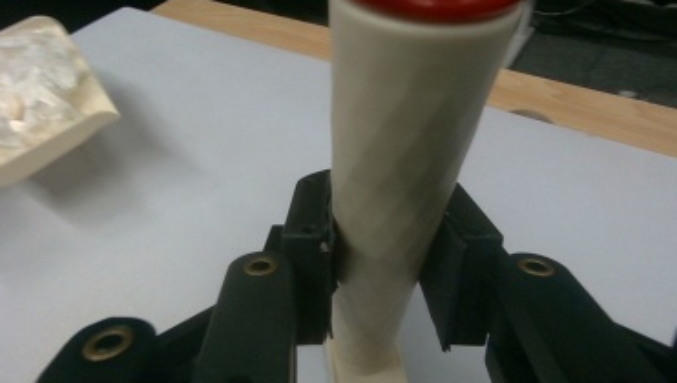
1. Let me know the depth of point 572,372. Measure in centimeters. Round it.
5cm
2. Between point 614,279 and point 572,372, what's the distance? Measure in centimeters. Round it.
24cm
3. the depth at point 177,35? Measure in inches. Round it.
19in
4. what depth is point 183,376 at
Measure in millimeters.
64mm
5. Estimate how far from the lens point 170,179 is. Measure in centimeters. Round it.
32cm
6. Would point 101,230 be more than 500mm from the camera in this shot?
no
